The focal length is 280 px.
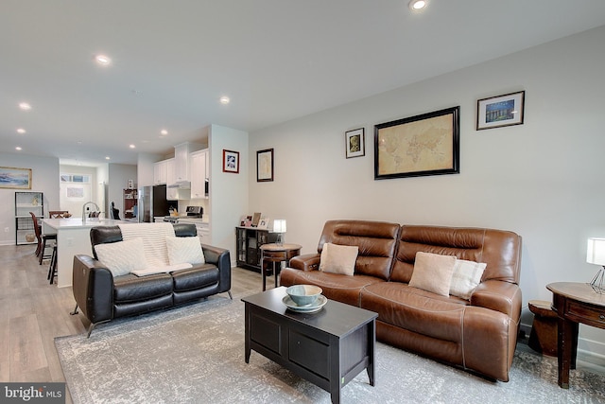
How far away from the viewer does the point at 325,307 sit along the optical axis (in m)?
2.03

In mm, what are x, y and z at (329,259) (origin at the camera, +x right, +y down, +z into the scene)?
(318, 681, 3303)

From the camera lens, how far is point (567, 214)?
7.82 feet

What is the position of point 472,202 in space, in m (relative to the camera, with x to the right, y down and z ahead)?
(1.77, 0.00, 2.92)

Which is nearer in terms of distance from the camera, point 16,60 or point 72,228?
point 16,60

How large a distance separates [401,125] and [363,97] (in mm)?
718

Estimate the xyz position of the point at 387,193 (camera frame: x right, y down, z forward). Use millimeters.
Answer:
(1082, -109, 3576)

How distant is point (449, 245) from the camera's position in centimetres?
277

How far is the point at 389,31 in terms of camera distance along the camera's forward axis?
2293mm

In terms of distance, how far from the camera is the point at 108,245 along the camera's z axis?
3.04 meters

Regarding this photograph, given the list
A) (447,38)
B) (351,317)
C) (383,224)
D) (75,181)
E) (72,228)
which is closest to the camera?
(351,317)

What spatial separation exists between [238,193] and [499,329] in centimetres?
453

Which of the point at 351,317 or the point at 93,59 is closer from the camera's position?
the point at 351,317

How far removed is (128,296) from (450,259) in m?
3.09

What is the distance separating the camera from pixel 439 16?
2111 millimetres

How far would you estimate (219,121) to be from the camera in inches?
191

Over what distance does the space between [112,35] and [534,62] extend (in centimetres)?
371

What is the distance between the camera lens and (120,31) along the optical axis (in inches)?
90.1

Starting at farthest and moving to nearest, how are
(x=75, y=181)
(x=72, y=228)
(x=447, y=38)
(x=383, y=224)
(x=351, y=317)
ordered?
1. (x=75, y=181)
2. (x=72, y=228)
3. (x=383, y=224)
4. (x=447, y=38)
5. (x=351, y=317)

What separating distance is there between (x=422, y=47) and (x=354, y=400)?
2866 mm

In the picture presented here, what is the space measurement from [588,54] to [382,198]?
7.23ft

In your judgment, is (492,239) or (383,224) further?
(383,224)

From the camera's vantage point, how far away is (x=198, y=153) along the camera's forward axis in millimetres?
5695
